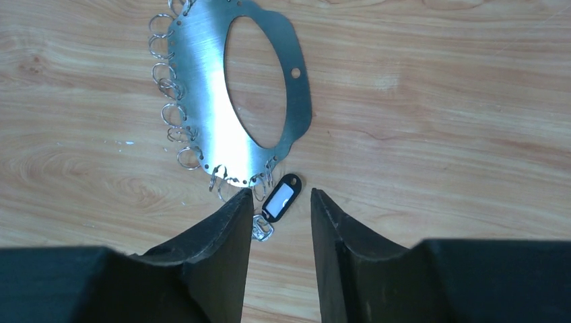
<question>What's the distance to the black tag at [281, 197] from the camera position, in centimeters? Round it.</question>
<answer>Roughly 25cm</answer>
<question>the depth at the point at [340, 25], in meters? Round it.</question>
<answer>Roughly 0.24m</answer>
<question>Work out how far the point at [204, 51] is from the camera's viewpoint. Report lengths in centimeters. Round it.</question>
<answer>Roughly 25cm</answer>
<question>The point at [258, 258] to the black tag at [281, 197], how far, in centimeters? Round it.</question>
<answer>Roughly 7cm</answer>
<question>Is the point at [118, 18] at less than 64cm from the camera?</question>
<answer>Yep</answer>
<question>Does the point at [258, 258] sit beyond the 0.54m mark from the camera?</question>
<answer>Nope</answer>
